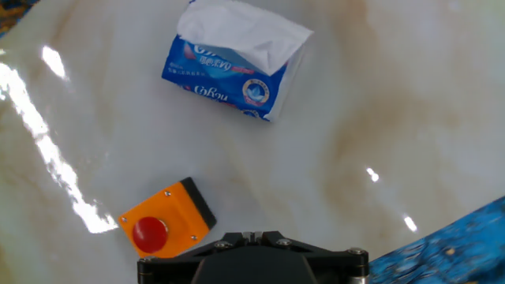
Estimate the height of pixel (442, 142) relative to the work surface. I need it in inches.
0.0 inches.
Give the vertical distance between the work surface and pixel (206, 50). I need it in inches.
2.4 inches.
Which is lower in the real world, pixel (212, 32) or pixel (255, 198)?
Pixel (255, 198).
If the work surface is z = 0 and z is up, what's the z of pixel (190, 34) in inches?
2.2 inches.
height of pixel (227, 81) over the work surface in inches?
2.0 inches.
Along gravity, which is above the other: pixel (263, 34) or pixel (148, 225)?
Pixel (148, 225).
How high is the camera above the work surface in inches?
16.6 inches.
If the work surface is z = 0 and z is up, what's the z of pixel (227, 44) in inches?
2.4 inches.
